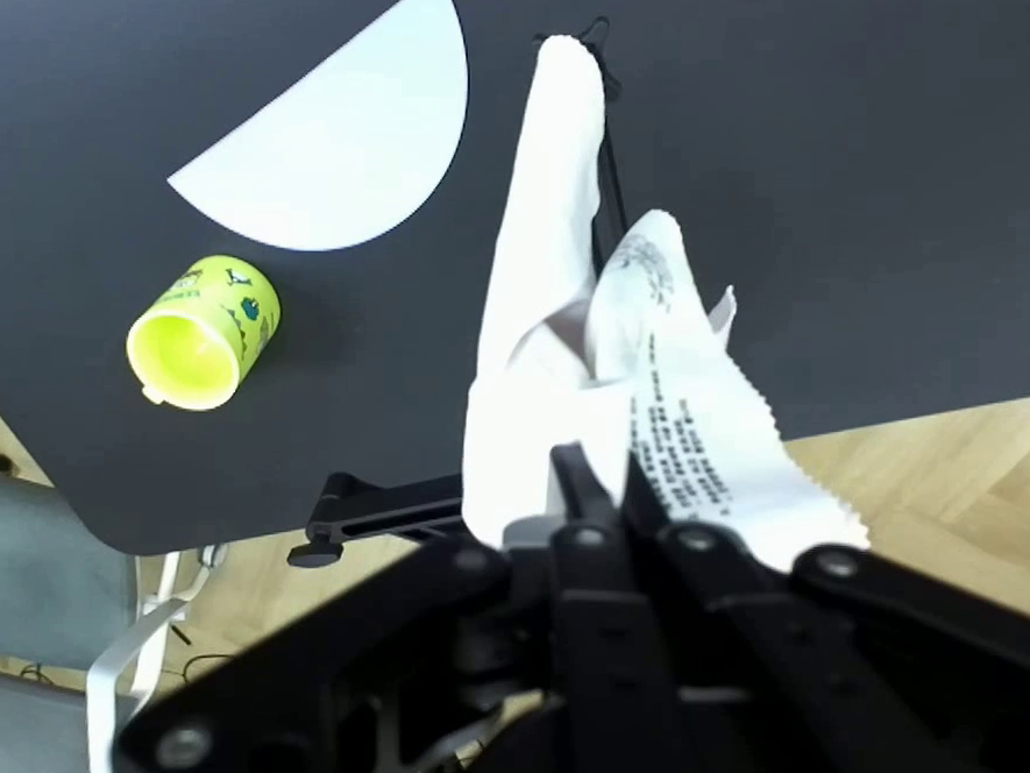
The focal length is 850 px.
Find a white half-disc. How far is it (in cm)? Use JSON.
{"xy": [347, 137], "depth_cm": 60.8}
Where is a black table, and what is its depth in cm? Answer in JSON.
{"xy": [894, 207], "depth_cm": 57.0}
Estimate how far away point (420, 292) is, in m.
0.671
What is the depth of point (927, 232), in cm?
57.6
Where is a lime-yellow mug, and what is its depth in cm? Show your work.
Location: (207, 330)
Edges: (146, 396), (265, 277)
Size in the image = √((265 - 146)² + (396 - 277)²) = 168 px
Real size ≈ 13.0 cm
Depth = focal length × real size / size in the image = 850 × 13.0 / 168 = 65.8 cm
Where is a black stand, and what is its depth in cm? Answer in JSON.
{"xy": [393, 510], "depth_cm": 55.1}
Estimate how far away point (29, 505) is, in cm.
142.0
